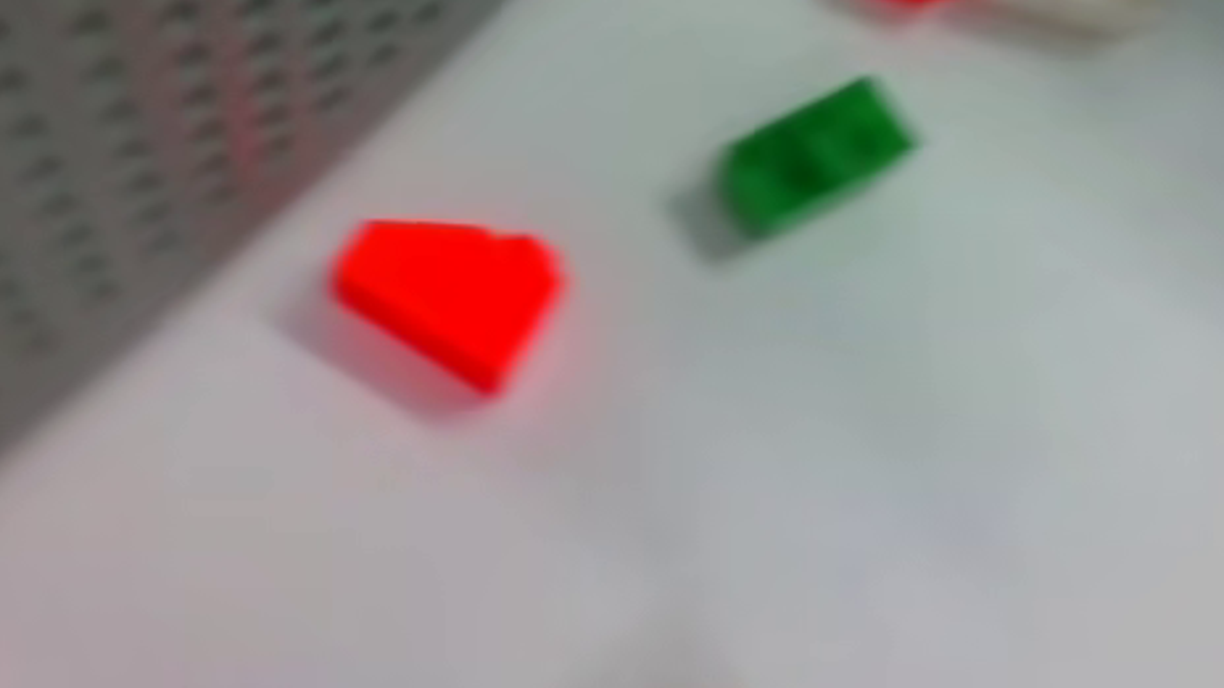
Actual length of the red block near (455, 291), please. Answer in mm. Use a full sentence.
The real-world length of the red block near (455, 291) comes to approximately 31 millimetres.
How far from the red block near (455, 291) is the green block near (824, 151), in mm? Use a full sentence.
Measured in 3D, the distance from the green block near (824, 151) to the red block near (455, 291) is 68 millimetres.
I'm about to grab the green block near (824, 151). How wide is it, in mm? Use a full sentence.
The true width of the green block near (824, 151) is 16 millimetres.
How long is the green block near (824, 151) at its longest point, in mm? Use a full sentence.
The longest visible dimension of the green block near (824, 151) is 34 millimetres.
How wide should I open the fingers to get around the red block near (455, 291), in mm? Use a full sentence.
The red block near (455, 291) has a width of 21 millimetres.
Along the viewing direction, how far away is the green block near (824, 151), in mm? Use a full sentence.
The green block near (824, 151) appears at a camera distance of 274 millimetres.
